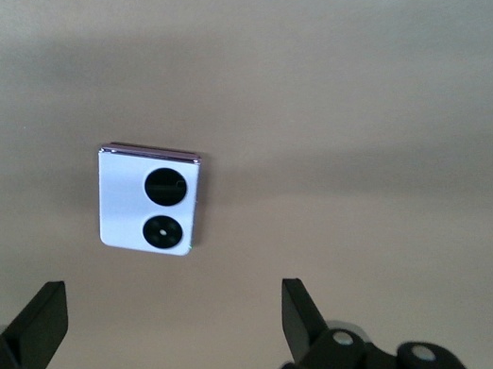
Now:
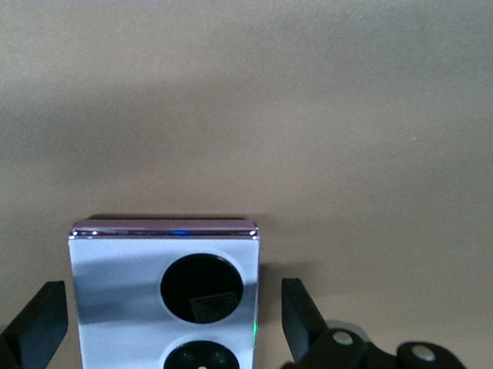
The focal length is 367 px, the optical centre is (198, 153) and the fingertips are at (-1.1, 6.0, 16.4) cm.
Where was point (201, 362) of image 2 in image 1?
[162, 227]
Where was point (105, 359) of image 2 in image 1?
[112, 218]
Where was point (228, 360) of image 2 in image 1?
[176, 228]
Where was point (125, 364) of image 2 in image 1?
[122, 222]
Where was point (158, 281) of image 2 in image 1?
[143, 181]
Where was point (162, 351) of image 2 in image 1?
[143, 219]
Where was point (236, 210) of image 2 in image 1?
[191, 149]
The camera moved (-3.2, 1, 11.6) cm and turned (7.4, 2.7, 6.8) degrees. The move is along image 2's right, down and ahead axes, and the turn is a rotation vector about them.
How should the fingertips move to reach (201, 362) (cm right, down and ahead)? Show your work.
In image 1: (162, 227)
Lens distortion: small
Without the rotation = (162, 227) rotated by (-7.4, -2.7, -6.8) degrees = (155, 283)
Shift in y = 283 − 362 = -79 px
Pixels from centre = 283 − 153 = 130 px
Depth = (focal length × move down − pixels from centre × move ahead) ÷ shift = (367 × 1 − 130 × 11.6) ÷ (-79) = (367 − 1508) ÷ (-79) = -1141 ÷ (-79) = 14.4 cm
Right of the camera = (x − centre x) × depth ÷ focal length = (201 − 198) × 14.4 ÷ 367 = 0.1 cm
Down from the camera = (y − centre y) × depth ÷ focal length = (362 − 153) × 14.4 ÷ 367 = 8.2 cm
Offset = (right, down, depth) − fingertips = (0.1, 8.2, 14.4) − (-1.1, 6.0, 16.4) = (1.2, 2.2, -2.0) cm
If I closed now, would that point be between the fingertips? no
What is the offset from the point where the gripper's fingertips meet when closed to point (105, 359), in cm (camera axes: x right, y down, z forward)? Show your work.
In image 1: (112, 218)
Lens distortion: small
Without the rotation = (112, 218) rotated by (-7.4, -2.7, -6.8) degrees = (102, 281)
Shift in y = 281 − 359 = -78 px
Pixels from centre = 281 − 153 = 128 px
Depth = (focal length × move down − pixels from centre × move ahead) ÷ shift = (367 × 1 − 128 × 11.6) ÷ (-78) = (367 − 1484.8) ÷ (-78) = -1117.8 ÷ (-78) = 14.3 cm
Right of the camera ≈ -3.7 cm
Down from the camera ≈ 8.2 cm
Offset = (right, down, depth) − fingertips = (-3.7, 8.2, 14.3) − (-1.1, 6.0, 16.4) = (-2.6, 2.2, -2.1) cm
If I closed now, would that point be between the fingertips? maybe
